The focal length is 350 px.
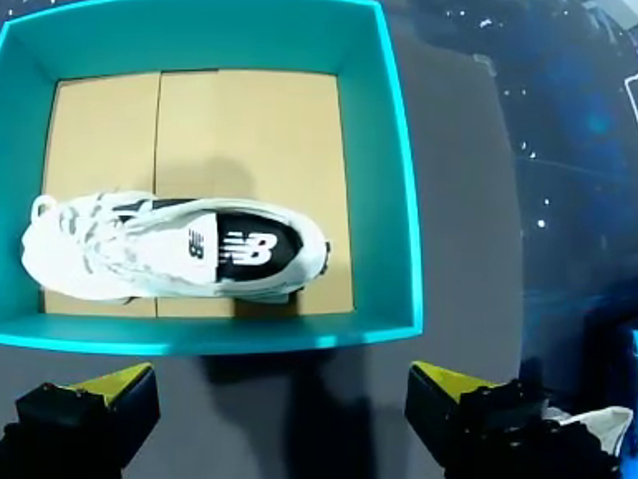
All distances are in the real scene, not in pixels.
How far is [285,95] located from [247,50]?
0.234 ft

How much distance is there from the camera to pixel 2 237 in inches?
9.09

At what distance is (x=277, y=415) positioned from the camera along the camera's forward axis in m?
0.354

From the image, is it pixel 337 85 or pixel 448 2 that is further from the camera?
pixel 448 2

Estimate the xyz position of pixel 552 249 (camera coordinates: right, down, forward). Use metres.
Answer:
(0.889, 0.033, 1.120)

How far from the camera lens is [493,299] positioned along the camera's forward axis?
0.439m

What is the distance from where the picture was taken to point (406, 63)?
44.3 centimetres

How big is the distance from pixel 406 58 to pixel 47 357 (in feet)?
1.976

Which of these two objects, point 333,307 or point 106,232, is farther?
point 333,307

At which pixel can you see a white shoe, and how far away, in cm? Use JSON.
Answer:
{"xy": [174, 247], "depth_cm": 25.7}

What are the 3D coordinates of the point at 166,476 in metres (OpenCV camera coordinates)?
(-0.170, 0.278, 0.314)

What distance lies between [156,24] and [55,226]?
0.215 meters

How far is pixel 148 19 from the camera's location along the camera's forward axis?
10.12 inches

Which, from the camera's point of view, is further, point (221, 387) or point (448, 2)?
point (448, 2)

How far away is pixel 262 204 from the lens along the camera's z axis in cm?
27.3

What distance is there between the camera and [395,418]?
0.387 m

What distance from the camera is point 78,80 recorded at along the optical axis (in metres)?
0.324

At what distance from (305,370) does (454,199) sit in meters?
0.282
